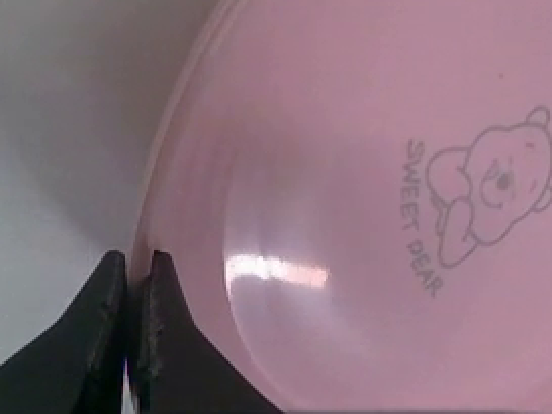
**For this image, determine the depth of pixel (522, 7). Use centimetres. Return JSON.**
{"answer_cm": 17.4}

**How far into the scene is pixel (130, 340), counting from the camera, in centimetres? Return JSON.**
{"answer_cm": 9.9}

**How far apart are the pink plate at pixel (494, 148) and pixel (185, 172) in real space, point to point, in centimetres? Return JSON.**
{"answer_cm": 7.6}

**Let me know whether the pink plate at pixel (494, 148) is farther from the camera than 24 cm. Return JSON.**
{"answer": false}

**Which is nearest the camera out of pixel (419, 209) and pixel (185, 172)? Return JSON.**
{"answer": "pixel (185, 172)"}

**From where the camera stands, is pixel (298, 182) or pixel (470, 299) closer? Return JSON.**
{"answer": "pixel (298, 182)"}

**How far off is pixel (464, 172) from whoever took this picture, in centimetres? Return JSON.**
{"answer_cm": 18.8}

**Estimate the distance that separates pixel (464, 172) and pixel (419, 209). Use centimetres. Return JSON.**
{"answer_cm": 1.3}

